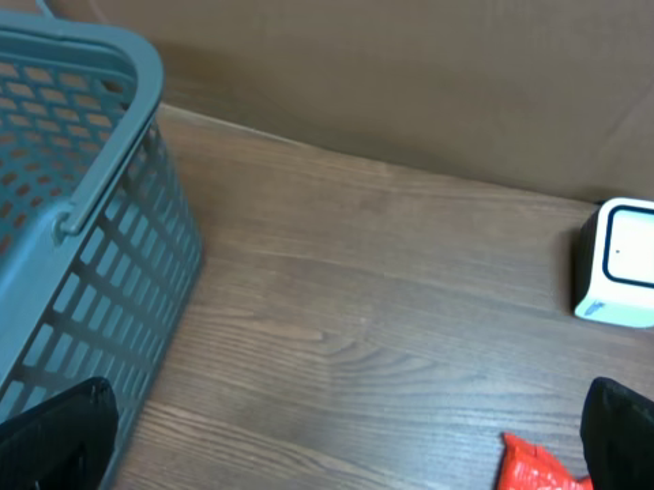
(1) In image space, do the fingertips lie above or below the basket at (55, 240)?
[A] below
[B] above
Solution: A
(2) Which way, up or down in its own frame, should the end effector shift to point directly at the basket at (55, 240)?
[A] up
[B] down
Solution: B
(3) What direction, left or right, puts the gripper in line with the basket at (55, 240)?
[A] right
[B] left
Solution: B
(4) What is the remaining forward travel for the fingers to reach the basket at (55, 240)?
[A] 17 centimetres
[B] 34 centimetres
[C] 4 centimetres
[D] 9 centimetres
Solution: A
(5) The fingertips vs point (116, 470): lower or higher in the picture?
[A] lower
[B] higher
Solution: B
